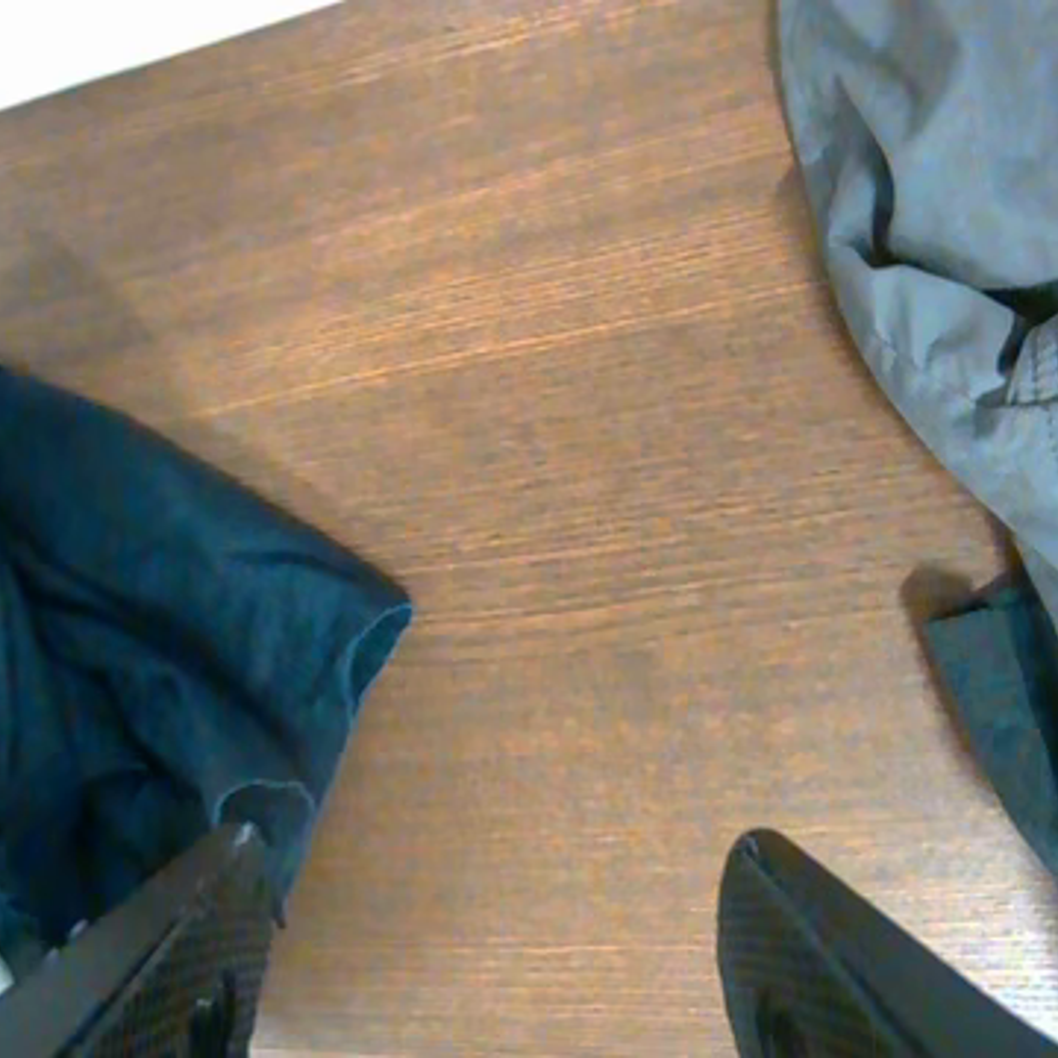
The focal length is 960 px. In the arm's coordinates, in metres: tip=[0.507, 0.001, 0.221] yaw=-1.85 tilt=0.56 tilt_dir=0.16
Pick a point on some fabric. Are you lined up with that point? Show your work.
Fabric: at (51, 650)
Spot straight below the gripper: (674, 684)
Gap right in the image ≈ -0.228 m
Gap up in the image ≈ 0.007 m
Image right, in the arm's axes = (cos(yaw), sin(yaw)) = (cos(-1.85), sin(-1.85)) = (-0.276, -0.961)
Image up, in the arm's axes = (-sin(yaw), cos(yaw)) = (0.961, -0.276)
Move = gap right × image right + gap up × image up = -0.228 × (-0.276, -0.961) + 0.007 × (0.961, -0.276) = (0.070, 0.217) m
New position = tip + move = (0.507, 0.001) + (0.070, 0.217) = (0.577, 0.218) m
Distance to move = √(0.070² + 0.217²) = 0.228 m
Lined up (within 0.02 m)? 0.228 ≥ 0.02, so no
